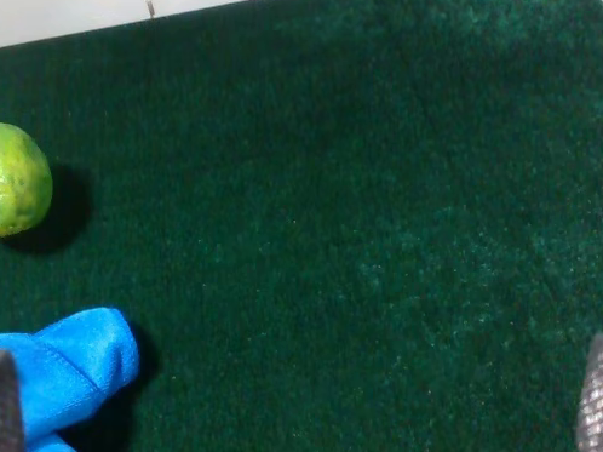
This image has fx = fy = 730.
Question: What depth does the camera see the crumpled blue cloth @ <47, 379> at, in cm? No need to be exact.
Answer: 31 cm

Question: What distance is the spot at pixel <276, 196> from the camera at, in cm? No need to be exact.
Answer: 42 cm

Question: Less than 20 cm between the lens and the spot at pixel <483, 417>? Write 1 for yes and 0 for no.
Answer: 0

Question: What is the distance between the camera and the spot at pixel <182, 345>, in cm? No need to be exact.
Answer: 36 cm

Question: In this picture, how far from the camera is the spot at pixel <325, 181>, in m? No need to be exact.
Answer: 0.42 m

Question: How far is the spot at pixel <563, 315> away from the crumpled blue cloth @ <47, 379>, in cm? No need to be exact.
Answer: 23 cm

